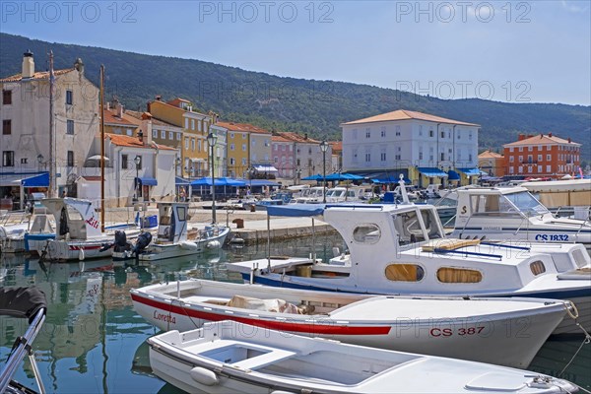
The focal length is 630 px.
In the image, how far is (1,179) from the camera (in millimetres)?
46406

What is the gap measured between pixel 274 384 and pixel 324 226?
3044cm

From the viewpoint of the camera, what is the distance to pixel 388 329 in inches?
383

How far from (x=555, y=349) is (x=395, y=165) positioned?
214 feet

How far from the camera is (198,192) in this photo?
223ft

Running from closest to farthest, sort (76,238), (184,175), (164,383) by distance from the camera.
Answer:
(164,383), (76,238), (184,175)

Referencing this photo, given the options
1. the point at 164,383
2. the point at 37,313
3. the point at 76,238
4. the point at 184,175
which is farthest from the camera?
the point at 184,175

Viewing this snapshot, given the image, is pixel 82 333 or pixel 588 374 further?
pixel 82 333

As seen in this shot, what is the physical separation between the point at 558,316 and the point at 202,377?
5.79 m

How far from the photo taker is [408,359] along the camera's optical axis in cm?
813

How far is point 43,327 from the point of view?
47.3 feet

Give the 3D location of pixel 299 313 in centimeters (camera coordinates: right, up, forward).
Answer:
(8, -211, 1135)

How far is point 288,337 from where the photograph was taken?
9.23 m

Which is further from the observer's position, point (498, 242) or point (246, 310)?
point (498, 242)

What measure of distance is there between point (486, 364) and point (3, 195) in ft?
150

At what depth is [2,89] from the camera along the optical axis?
48.1 m

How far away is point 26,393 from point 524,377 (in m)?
5.39

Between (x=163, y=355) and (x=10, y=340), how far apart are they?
581 centimetres

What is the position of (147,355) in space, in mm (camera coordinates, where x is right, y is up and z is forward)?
(-2804, -2990, 11883)

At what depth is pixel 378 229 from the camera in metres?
12.6

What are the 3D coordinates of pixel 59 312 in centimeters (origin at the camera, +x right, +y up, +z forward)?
(-609, -299, 1622)

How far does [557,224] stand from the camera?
18.5 metres

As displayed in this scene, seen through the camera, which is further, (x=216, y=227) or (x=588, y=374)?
(x=216, y=227)
